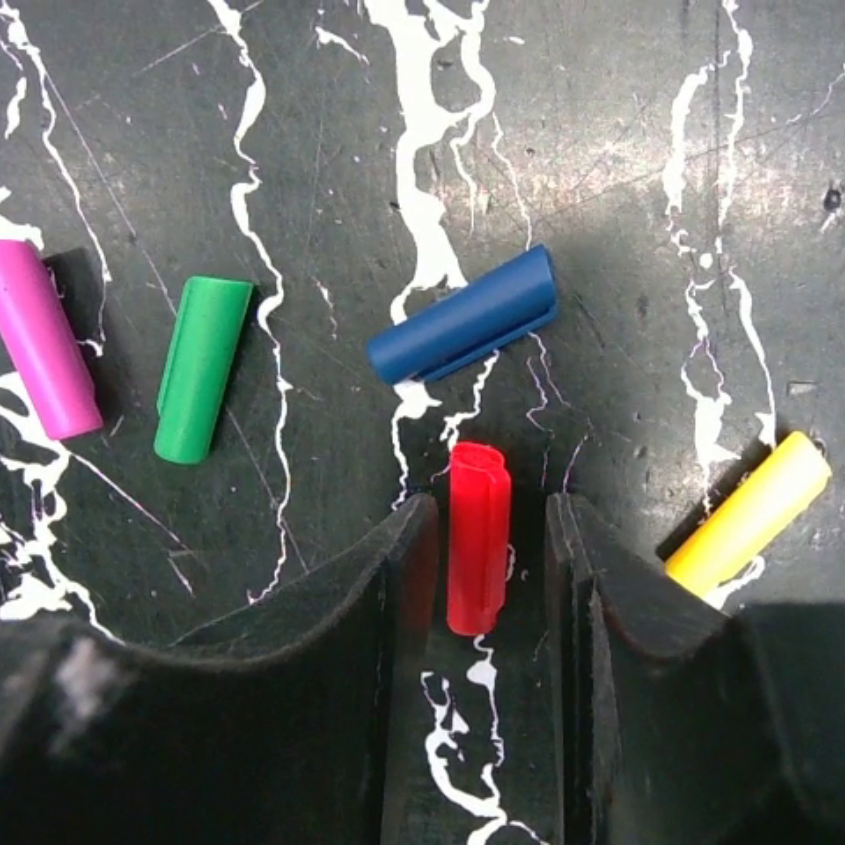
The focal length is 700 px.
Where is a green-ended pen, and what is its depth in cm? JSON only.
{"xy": [215, 303], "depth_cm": 13.9}
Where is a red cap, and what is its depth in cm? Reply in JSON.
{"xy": [477, 474], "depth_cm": 14.4}
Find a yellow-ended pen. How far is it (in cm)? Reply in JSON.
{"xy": [791, 479], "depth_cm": 14.1}
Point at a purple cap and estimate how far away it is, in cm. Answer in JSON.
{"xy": [7, 268], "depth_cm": 13.7}
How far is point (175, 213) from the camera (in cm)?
14.5
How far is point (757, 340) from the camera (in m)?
0.146
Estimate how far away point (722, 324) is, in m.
0.145
